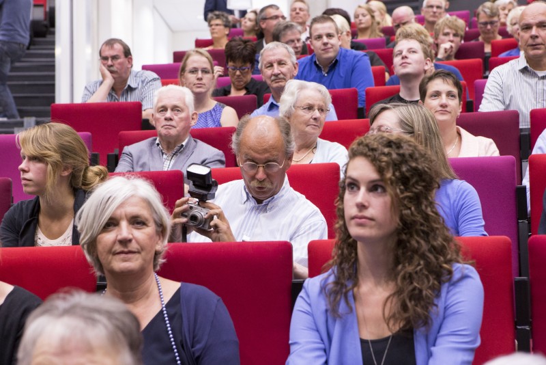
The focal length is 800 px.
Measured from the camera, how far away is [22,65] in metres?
5.64

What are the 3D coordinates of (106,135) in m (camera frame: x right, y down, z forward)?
(-0.67, -0.19, 3.21)

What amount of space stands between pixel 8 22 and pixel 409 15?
2.57 metres

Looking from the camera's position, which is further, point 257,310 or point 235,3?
point 235,3

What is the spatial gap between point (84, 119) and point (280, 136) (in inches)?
57.8

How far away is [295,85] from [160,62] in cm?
697

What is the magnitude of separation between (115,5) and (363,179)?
4.95 meters

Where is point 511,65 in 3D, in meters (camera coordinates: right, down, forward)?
(0.97, -0.47, 3.27)

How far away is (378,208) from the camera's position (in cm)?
134

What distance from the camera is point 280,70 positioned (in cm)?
325

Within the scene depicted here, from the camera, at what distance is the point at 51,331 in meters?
0.80

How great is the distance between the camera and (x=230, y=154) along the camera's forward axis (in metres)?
2.76

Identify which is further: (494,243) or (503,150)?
(503,150)

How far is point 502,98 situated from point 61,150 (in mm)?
1905

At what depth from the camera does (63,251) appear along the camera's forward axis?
62.9 inches

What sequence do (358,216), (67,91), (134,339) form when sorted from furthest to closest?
(67,91), (358,216), (134,339)

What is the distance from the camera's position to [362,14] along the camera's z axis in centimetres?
547

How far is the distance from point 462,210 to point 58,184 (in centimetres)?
100

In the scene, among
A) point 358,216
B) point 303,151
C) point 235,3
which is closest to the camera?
point 358,216

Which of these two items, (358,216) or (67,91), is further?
(67,91)

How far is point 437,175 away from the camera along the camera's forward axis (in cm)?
139

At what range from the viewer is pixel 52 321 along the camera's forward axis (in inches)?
31.9

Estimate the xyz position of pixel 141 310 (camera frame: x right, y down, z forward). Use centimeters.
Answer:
(-24, 23, 146)
